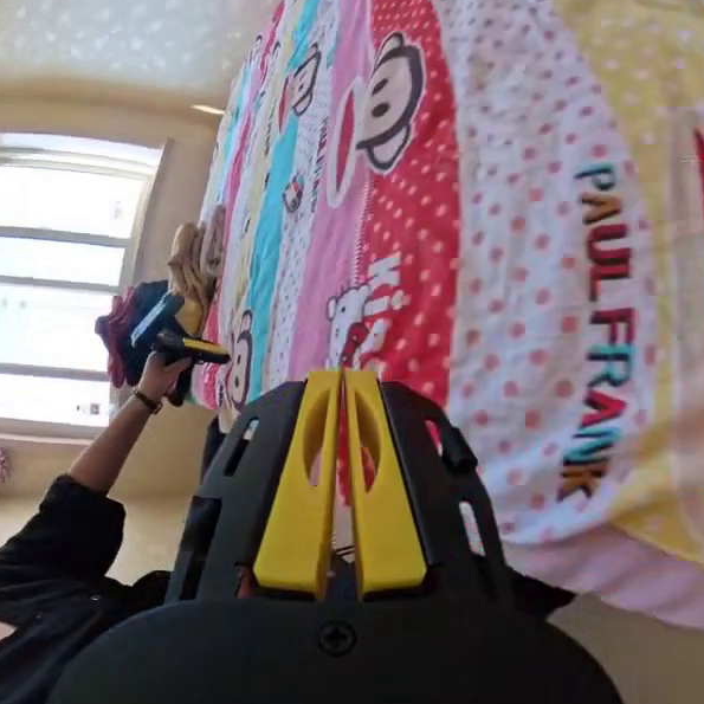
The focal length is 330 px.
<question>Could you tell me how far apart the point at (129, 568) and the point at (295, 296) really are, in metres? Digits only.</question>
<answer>1.303</answer>
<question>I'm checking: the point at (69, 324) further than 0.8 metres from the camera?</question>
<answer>yes</answer>
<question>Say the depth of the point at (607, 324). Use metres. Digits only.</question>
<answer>0.118</answer>
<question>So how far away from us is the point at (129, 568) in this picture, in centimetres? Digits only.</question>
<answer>92.1</answer>
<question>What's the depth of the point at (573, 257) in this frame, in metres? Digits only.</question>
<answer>0.134</answer>
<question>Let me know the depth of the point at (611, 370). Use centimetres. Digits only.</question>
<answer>11.5</answer>
